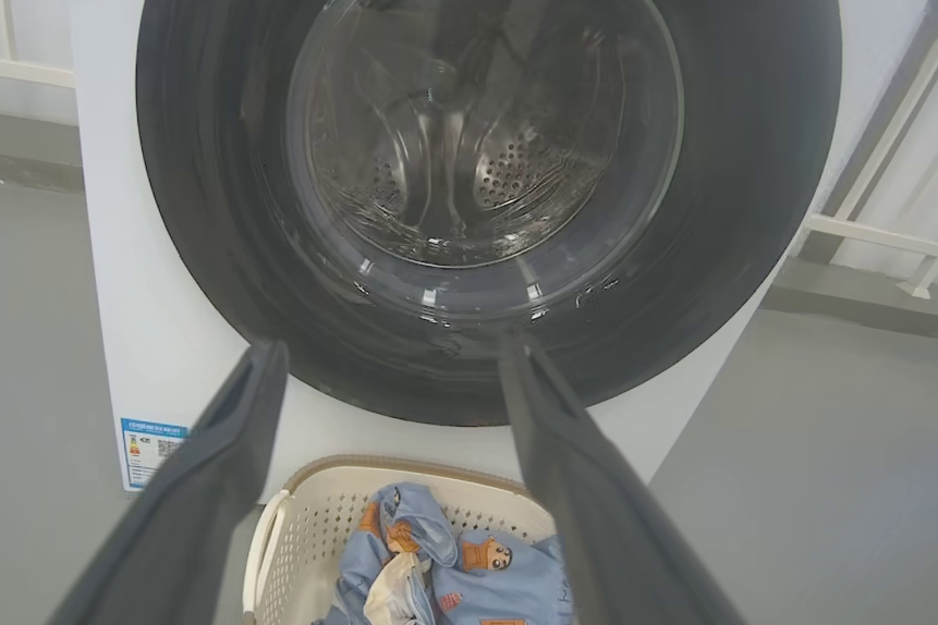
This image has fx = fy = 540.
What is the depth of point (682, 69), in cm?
36.4
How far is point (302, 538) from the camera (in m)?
0.52
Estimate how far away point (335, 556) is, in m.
0.55
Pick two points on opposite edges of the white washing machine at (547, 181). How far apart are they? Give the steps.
Actual size ≈ 53.0 cm
Edges: (85, 181), (819, 181)
Size in pixels = 819 - 85 = 734 px
